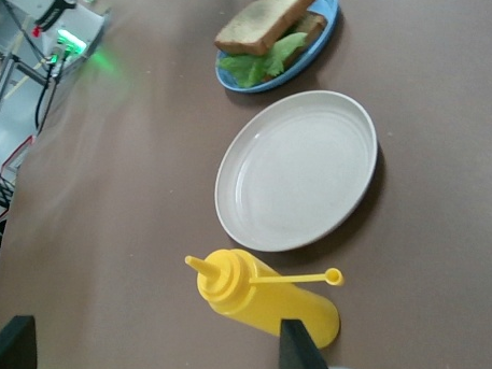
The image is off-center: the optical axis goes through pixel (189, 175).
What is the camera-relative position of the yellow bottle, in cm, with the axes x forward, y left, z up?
(27.9, -4.7, -8.7)
